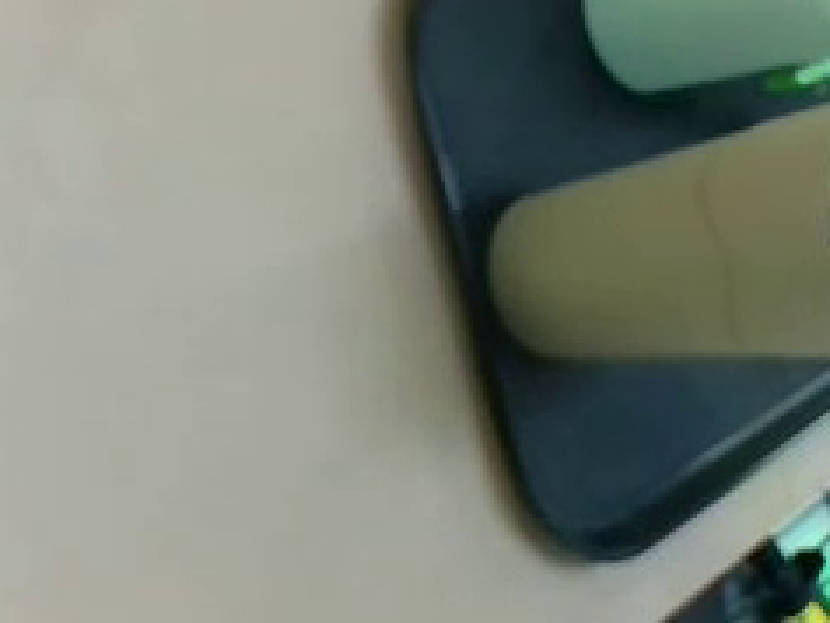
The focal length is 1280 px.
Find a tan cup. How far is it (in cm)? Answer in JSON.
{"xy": [789, 239], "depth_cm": 38.4}
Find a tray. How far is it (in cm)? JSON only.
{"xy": [621, 449], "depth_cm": 53.6}
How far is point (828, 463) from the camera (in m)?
0.659
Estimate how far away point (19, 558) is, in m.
0.333
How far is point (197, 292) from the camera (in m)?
0.391
